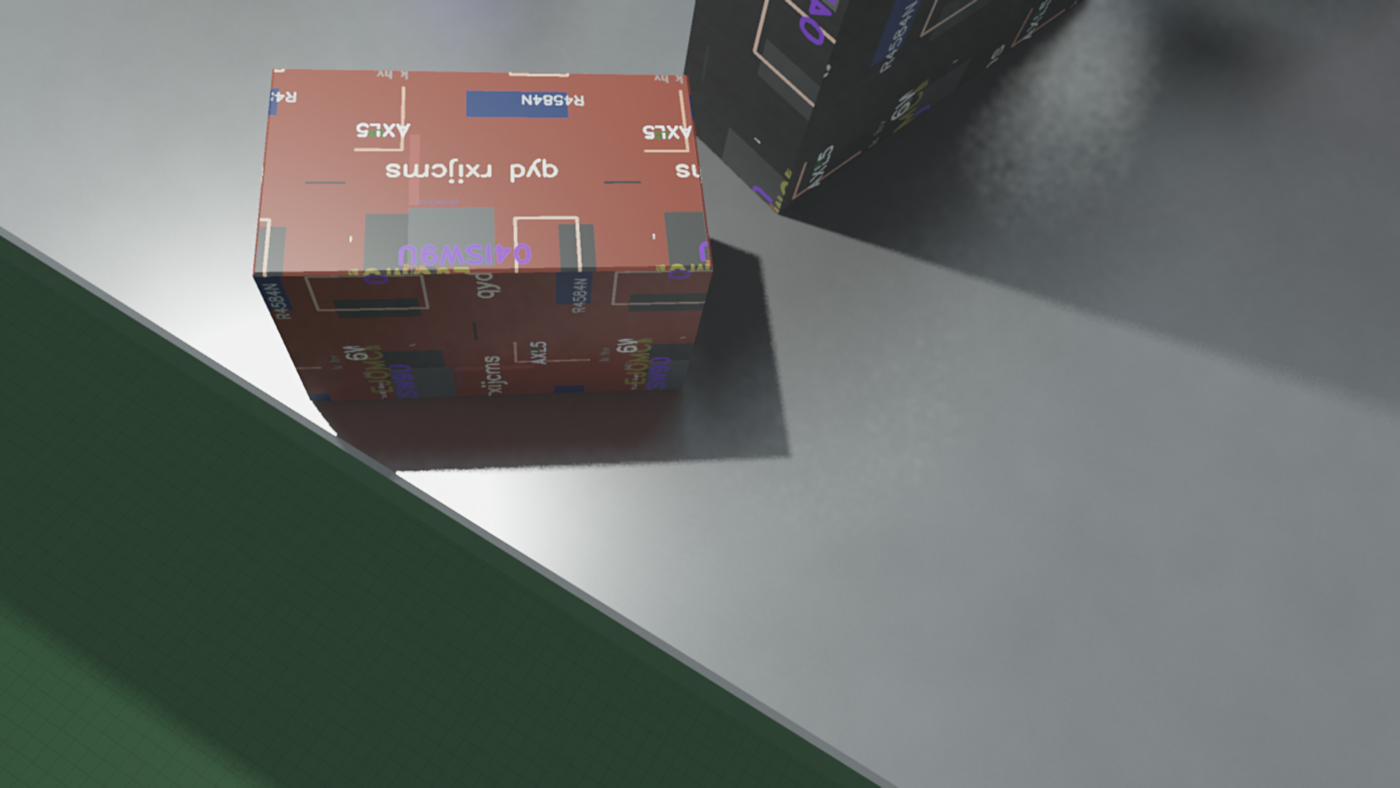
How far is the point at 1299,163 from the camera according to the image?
0.418 metres

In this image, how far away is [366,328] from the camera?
28.1 centimetres

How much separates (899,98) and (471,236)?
180mm

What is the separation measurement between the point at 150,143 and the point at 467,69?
0.364 ft

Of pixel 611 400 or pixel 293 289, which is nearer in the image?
pixel 293 289

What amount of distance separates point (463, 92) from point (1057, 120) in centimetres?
24.3

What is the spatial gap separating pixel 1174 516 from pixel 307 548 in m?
1.060

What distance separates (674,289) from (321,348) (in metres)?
0.100

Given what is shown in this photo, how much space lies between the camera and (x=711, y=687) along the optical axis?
0.303 meters

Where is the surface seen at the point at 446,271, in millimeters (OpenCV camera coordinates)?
(-64, -31, 261)

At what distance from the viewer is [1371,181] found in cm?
41.9

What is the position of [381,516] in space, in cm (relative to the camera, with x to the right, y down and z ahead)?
(-37.7, 14.5, 122.3)

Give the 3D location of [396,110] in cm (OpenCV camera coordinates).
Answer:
(-8.2, -7.7, 28.1)

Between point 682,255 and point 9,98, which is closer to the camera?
point 682,255

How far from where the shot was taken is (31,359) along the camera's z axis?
125.1 centimetres

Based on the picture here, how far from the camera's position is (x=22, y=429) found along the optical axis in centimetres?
121.2

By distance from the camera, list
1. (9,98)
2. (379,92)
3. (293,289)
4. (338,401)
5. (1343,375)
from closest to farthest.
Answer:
(293,289) → (379,92) → (338,401) → (9,98) → (1343,375)

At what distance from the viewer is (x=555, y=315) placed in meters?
0.285

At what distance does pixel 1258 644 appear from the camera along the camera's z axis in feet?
1.059

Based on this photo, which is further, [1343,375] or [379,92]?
[1343,375]

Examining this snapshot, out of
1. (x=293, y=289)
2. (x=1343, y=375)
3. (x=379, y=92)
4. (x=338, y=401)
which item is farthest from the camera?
(x=1343, y=375)

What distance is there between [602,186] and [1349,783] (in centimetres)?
28.0

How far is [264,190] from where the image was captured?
26.4cm
